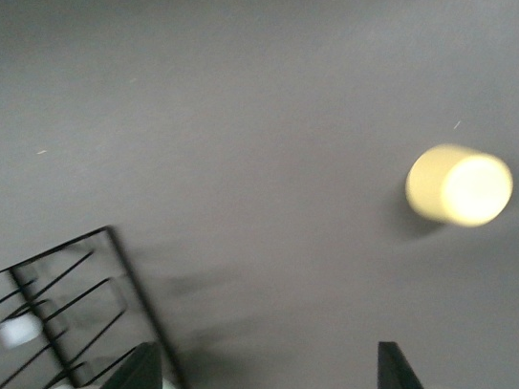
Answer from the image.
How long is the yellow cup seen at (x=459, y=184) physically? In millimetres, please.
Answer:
98
